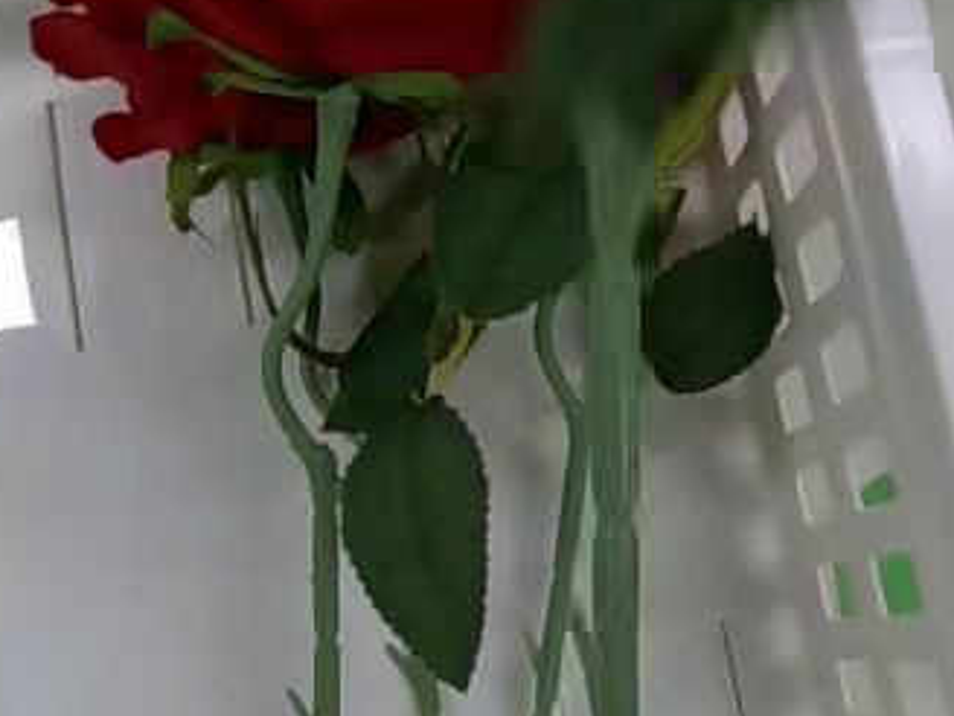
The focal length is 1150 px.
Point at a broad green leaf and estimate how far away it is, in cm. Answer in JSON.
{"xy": [417, 507], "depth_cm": 23.4}
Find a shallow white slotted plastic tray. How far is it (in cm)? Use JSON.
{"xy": [868, 673], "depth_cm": 27.2}
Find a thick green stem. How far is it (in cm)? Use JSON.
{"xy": [577, 467], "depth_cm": 31.3}
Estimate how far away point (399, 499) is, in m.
0.236
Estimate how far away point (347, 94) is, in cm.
23.2
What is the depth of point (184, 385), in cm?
31.3
